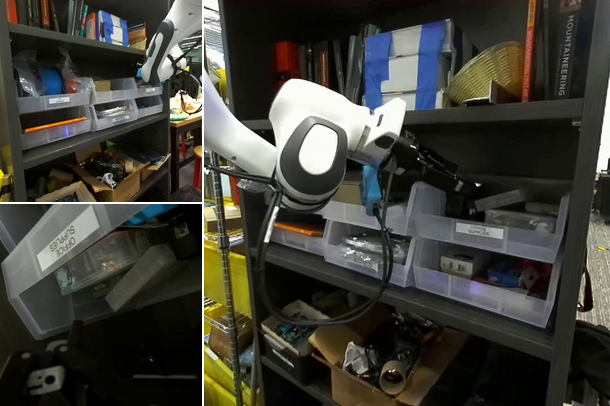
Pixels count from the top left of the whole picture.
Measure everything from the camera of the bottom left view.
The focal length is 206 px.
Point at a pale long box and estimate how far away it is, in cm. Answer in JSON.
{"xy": [140, 278], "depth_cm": 23.0}
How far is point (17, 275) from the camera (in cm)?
24.7
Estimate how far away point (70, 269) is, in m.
0.273
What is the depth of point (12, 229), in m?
0.290
